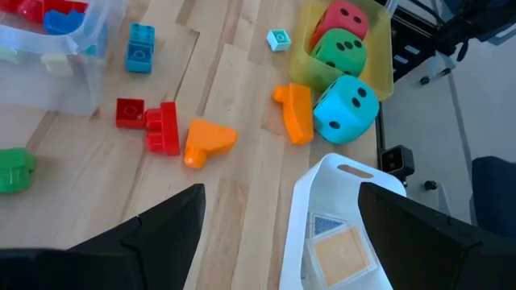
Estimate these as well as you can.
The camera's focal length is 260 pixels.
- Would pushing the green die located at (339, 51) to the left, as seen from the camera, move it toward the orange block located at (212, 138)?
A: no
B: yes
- B
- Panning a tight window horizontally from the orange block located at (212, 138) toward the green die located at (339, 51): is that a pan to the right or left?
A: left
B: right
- B
